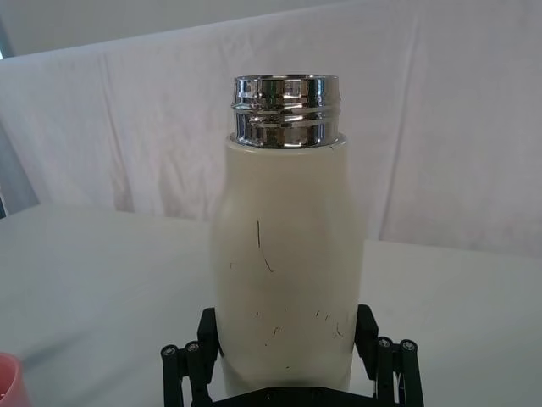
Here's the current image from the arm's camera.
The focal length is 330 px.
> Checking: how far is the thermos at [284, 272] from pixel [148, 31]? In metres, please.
I get 0.911 metres.
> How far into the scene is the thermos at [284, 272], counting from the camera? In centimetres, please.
Close to 12.4 centimetres.
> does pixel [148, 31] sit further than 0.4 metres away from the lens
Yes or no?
Yes.
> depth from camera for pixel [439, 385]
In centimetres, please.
25.0 centimetres.
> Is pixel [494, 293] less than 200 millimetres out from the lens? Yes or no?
No.
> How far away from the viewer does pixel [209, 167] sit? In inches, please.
23.8 inches, roughly.
